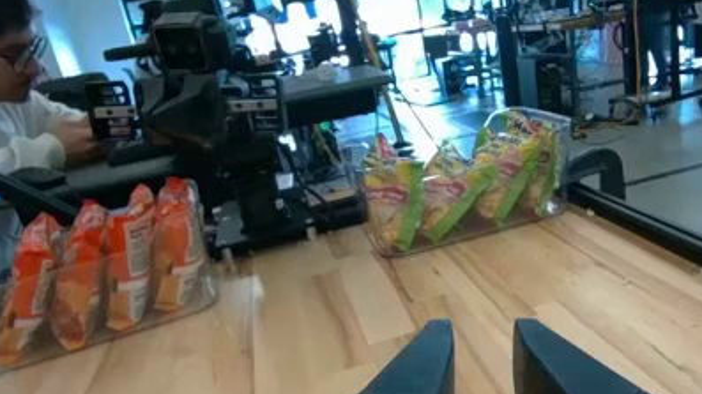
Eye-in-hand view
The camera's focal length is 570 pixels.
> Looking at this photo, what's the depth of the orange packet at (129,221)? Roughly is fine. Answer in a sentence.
Relative to the camera, the orange packet at (129,221) sits at a depth of 55cm.
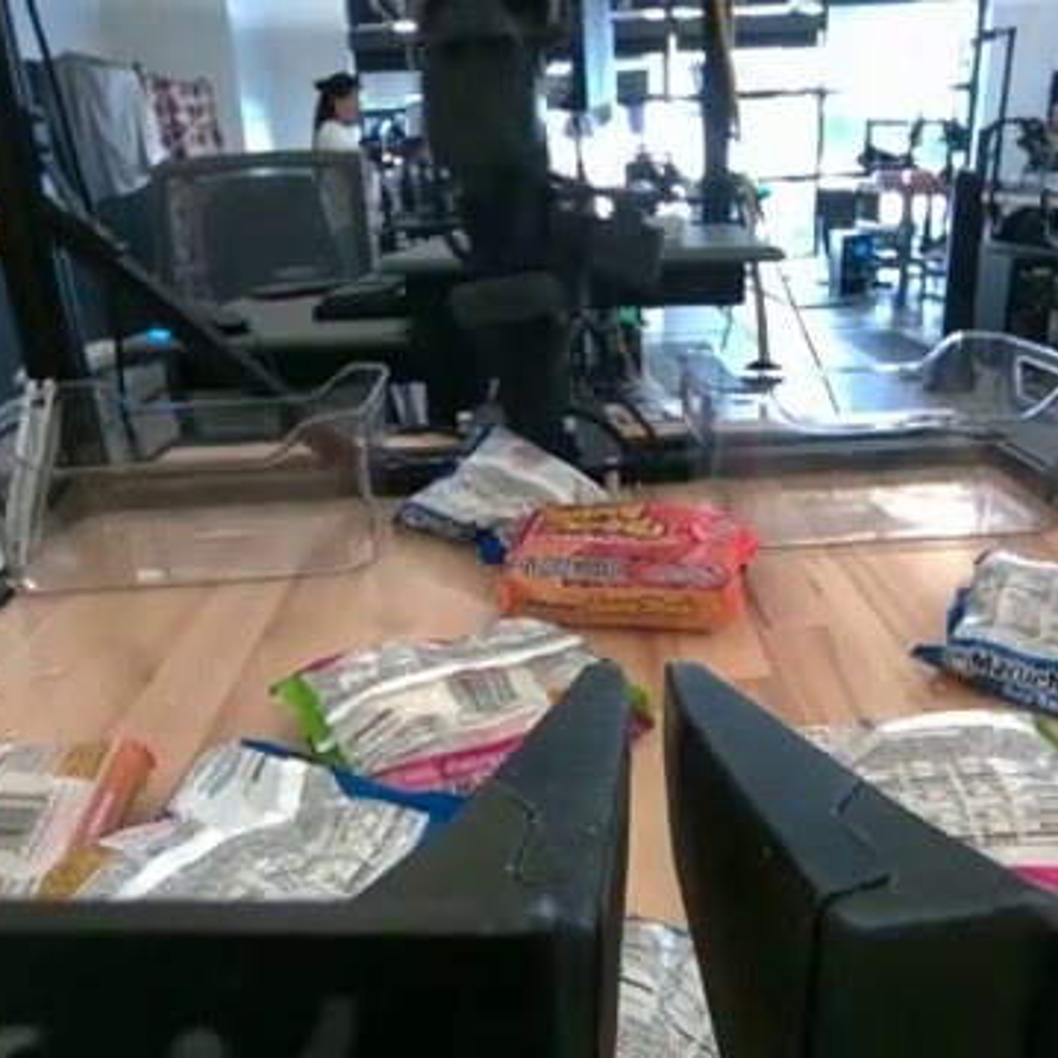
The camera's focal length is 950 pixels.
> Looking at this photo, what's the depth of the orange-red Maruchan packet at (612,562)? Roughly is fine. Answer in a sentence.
Relative to the camera, the orange-red Maruchan packet at (612,562) sits at a depth of 53cm.
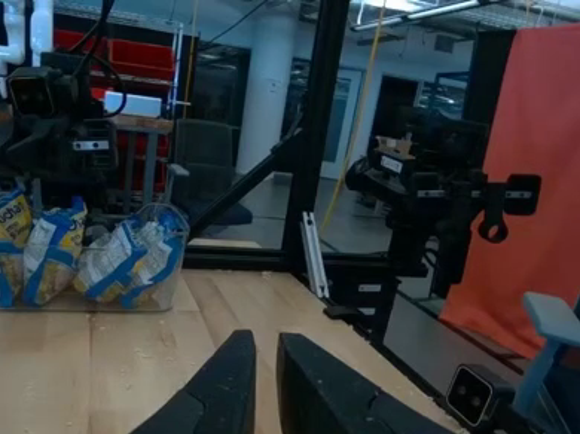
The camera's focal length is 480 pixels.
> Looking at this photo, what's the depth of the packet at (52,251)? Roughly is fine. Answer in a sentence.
Relative to the camera, the packet at (52,251) sits at a depth of 54cm.
